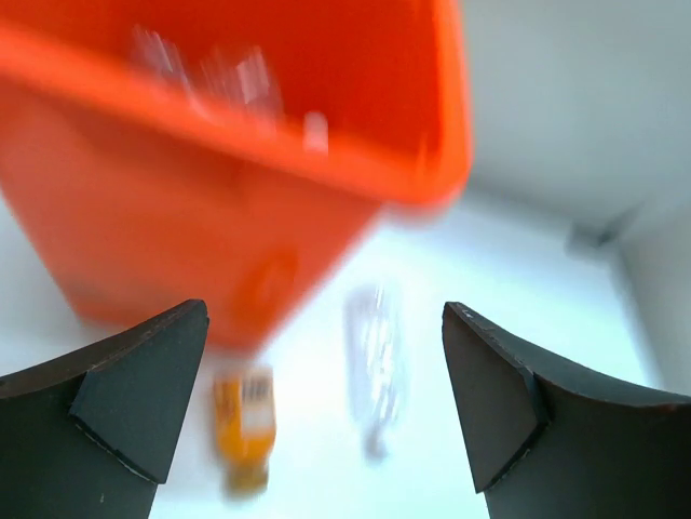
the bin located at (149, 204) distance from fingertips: 16 centimeters
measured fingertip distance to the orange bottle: 32 centimeters
